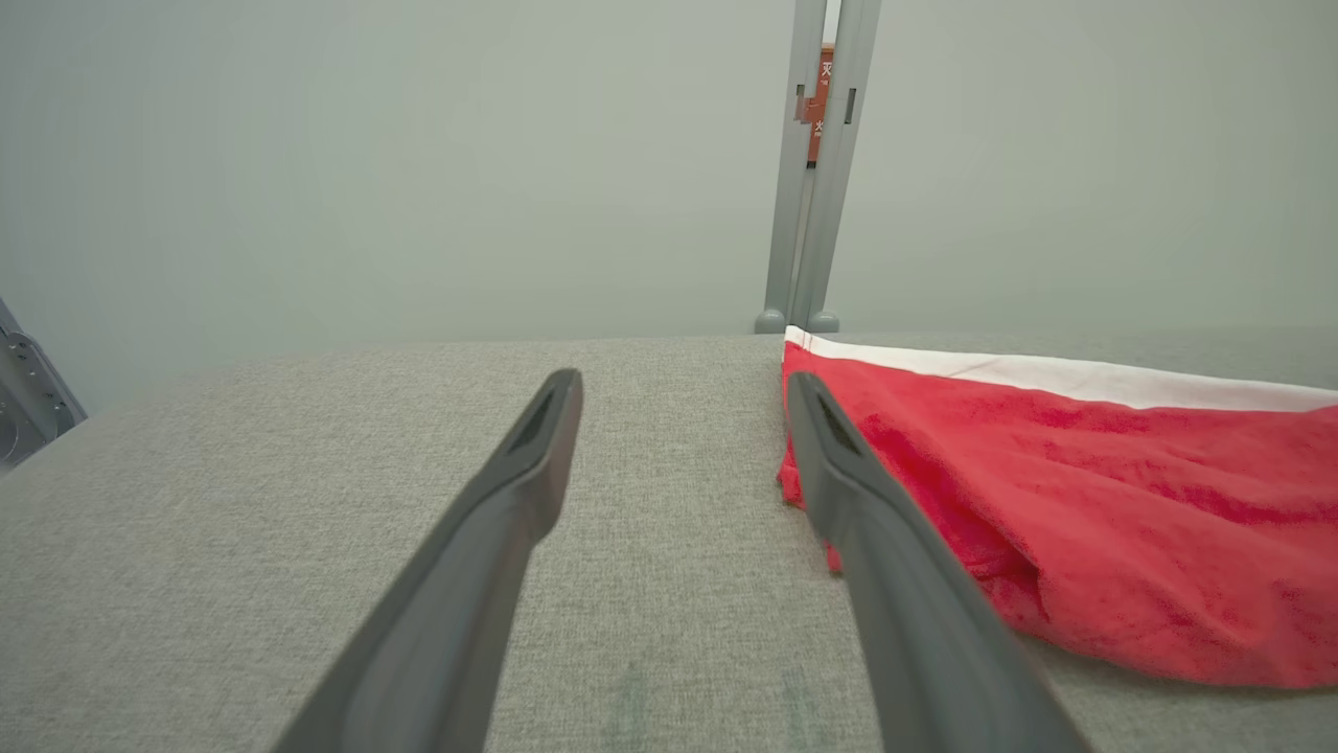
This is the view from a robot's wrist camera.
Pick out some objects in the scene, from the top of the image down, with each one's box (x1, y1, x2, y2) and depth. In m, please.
grey metal post: [789, 0, 881, 333], 0.550 m
grey metal post: [755, 0, 827, 334], 0.499 m
red cloth: [783, 328, 1338, 688], 0.164 m

